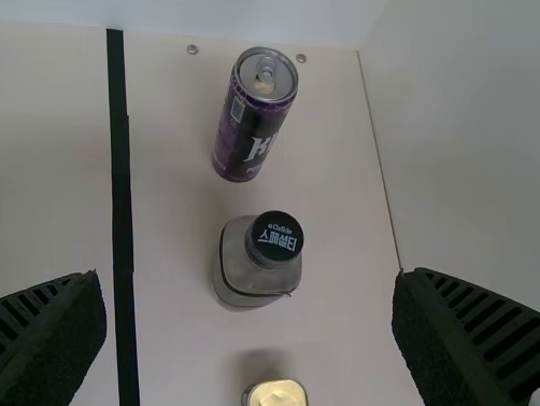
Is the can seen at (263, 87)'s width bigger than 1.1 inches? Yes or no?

yes

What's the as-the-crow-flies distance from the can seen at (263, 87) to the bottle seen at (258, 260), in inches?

approx. 5.9 inches

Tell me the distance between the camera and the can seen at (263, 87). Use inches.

approx. 13.6 inches

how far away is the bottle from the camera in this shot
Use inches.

approx. 11.7 inches

